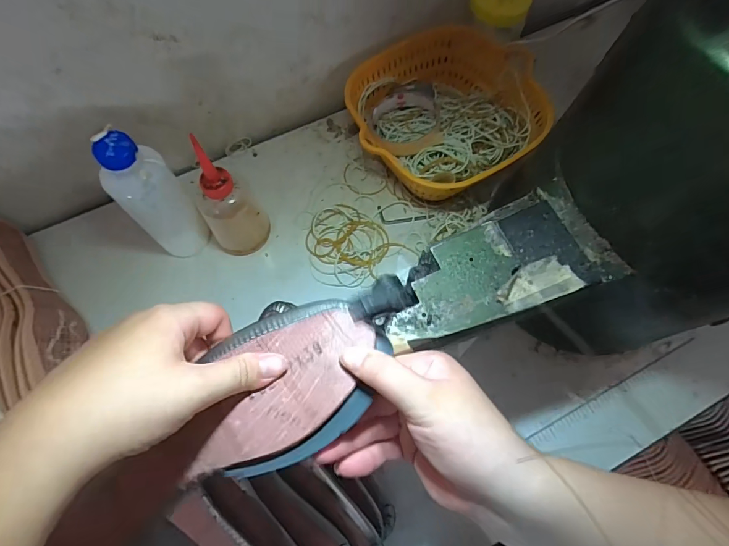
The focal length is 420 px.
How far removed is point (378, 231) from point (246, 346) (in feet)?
0.874

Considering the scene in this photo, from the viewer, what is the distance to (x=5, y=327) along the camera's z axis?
39.3 centimetres

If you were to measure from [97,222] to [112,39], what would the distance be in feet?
0.788

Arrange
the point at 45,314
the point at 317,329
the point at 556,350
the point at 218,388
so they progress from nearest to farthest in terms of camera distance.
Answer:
the point at 218,388 < the point at 317,329 < the point at 45,314 < the point at 556,350

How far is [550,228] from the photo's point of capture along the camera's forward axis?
0.305 meters

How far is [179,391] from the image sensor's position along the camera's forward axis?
0.691 ft

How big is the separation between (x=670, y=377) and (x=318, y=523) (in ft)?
1.287

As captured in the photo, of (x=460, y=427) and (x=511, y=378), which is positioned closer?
(x=460, y=427)

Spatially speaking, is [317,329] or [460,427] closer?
[460,427]

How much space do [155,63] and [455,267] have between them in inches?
13.56

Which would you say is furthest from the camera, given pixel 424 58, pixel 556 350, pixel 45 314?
pixel 424 58

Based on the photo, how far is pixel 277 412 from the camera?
0.251m

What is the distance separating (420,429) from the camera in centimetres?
23.3

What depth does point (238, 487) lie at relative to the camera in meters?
0.356

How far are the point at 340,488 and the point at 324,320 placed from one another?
0.623ft

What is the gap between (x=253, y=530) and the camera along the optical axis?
350 mm

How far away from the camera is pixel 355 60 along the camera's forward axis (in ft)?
1.669

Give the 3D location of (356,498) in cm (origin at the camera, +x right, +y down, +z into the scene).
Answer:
(-0.7, 20.2, 37.4)

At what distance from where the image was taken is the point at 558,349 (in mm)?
465

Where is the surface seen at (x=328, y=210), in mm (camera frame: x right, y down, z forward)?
(-43, -76, 508)

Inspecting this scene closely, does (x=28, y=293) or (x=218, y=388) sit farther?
(x=28, y=293)

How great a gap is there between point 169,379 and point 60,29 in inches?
12.59

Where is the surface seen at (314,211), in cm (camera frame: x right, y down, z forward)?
(-6.1, -7.5, 50.9)
